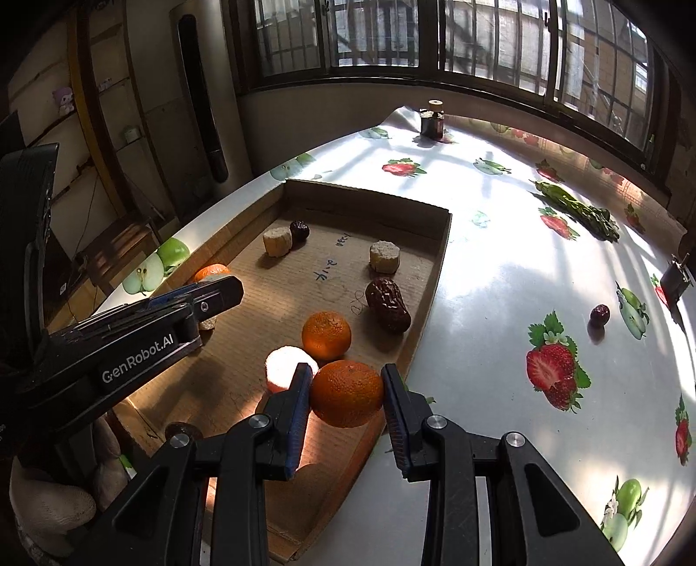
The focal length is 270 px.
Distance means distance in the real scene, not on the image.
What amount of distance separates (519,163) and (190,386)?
0.687 metres

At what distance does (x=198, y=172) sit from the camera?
5.178 feet

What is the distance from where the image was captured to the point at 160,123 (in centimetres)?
115.0

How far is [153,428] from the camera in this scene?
0.481 ft

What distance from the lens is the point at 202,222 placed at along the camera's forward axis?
28.7cm

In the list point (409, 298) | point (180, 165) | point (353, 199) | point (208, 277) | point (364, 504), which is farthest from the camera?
point (180, 165)

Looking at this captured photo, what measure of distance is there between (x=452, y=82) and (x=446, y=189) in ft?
3.685

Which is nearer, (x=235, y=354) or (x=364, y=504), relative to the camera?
(x=364, y=504)

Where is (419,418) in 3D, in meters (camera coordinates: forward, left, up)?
(0.080, -0.025, -0.039)

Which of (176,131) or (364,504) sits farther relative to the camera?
(176,131)

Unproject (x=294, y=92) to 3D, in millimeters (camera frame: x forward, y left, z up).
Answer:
(1241, 298, 1259)

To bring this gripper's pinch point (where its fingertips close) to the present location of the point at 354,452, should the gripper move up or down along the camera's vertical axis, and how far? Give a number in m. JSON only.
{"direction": "down", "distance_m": 0.054}

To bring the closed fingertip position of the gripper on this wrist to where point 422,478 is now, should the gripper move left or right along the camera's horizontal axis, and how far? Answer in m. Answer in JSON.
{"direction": "right", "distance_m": 0.022}

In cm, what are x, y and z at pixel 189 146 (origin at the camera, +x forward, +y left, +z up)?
(141.0, 107.5, 107.2)

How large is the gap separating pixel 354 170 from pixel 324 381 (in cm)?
38.1

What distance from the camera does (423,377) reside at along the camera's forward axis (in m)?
0.172

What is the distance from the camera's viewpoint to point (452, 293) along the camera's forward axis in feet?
0.716

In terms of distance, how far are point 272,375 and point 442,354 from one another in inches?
4.66

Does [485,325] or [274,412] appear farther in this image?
[485,325]

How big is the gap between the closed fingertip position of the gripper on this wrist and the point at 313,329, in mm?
48

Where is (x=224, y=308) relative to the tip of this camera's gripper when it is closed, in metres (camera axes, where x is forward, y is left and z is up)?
(0.019, 0.072, 0.032)

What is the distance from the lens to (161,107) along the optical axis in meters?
1.078

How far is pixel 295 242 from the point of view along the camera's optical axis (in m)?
0.269

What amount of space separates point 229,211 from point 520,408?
367 millimetres

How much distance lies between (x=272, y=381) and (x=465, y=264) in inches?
7.97

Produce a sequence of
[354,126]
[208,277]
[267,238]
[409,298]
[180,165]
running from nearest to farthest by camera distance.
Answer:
[208,277], [409,298], [267,238], [354,126], [180,165]

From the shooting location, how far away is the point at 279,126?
1471 mm
